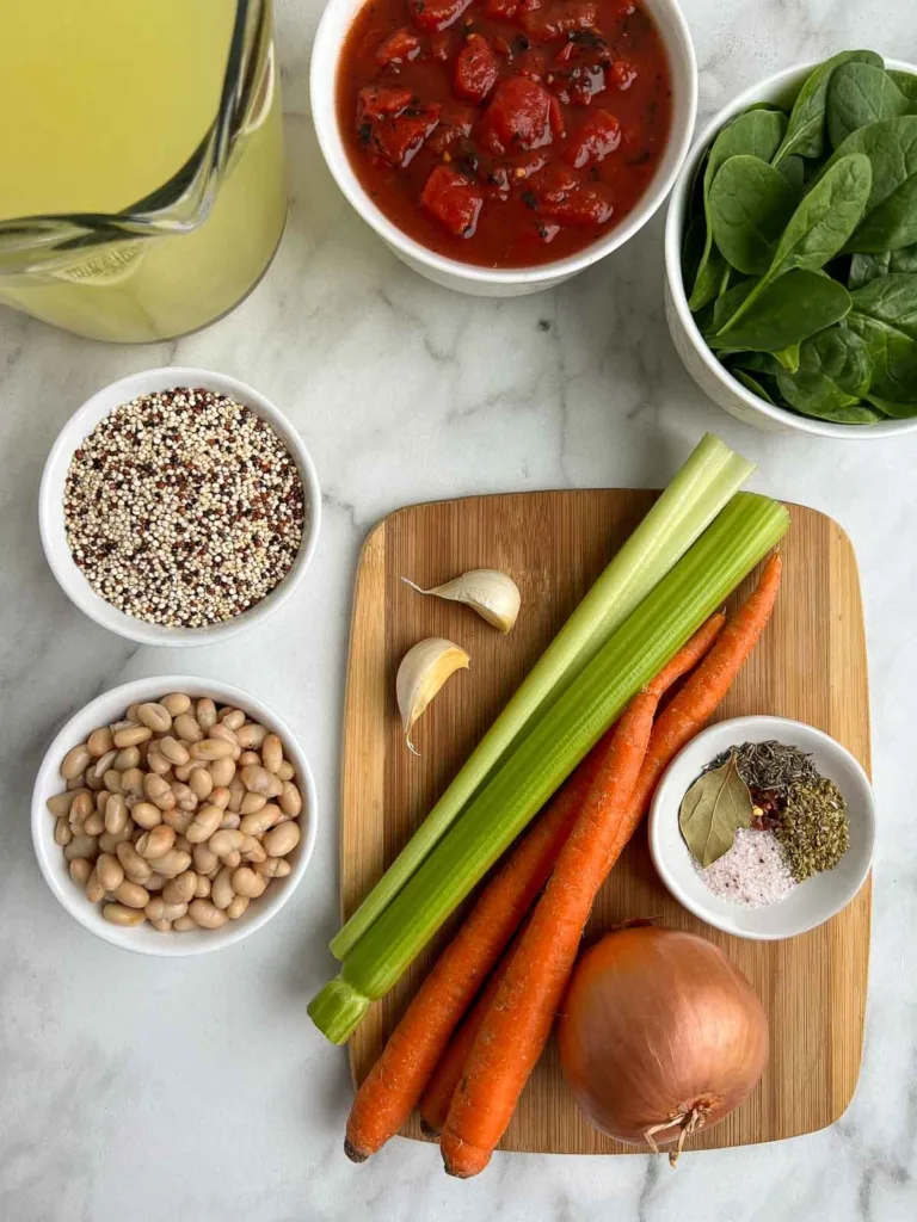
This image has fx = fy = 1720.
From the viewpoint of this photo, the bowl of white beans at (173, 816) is 0.651 meters away.
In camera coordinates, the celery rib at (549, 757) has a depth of 0.665 meters.
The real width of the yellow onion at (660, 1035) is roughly 0.077 meters.
